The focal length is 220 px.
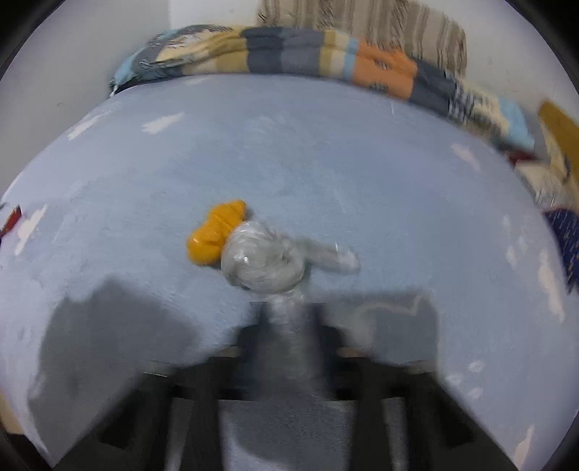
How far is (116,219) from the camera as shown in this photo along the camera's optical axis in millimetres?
165

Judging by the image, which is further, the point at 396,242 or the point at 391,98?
the point at 391,98

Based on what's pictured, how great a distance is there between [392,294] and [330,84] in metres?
0.543

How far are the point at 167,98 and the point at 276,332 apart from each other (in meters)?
0.547

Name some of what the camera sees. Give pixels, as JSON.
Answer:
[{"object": "crumpled clear plastic wrapper", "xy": [264, 261]}]

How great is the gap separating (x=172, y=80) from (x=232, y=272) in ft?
2.459

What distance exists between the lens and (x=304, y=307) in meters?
0.133

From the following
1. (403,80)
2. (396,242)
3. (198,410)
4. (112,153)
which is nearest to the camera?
(198,410)

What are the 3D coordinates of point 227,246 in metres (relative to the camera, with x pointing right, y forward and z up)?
(-0.033, 0.123, 0.002)

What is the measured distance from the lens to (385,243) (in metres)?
0.165

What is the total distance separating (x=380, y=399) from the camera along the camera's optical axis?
0.055m

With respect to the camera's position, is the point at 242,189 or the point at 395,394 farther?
the point at 242,189

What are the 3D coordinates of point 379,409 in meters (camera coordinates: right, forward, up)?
(0.029, 0.051, -0.049)

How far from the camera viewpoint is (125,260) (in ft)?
0.468

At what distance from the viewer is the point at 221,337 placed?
0.120 m

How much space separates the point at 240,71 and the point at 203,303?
66.3cm

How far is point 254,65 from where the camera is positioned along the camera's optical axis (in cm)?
46.3

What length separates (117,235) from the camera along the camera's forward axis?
0.155 m
